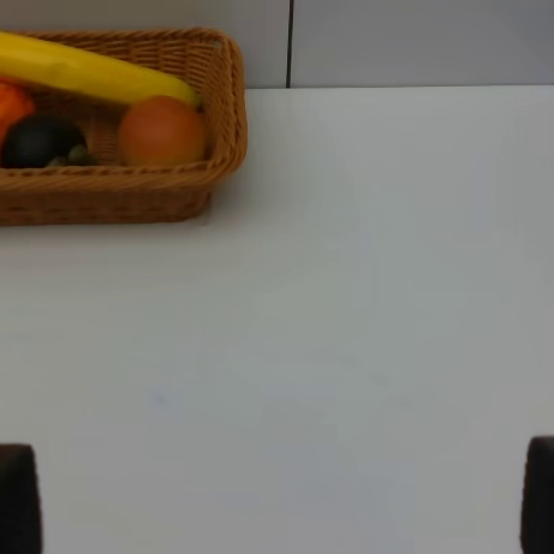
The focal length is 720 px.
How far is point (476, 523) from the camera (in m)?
0.390
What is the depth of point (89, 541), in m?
0.383
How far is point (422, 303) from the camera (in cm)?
49.5
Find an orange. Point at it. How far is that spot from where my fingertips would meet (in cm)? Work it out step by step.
Where the fingertips would meet: at (287, 479), depth: about 12.0 cm
Orange: at (162, 131), depth: about 51.2 cm
Forward = object depth - fingertip depth = 51.2 - 12.0 = 39.2 cm
Right of the fingertips: about -7.3 cm
Down from the fingertips: about -14.5 cm
Straight-line distance = sqrt(forward^2 + right^2 + down^2) = sqrt(39.2^2 + (-7.3)^2 + (-14.5)^2) = 42.4 cm
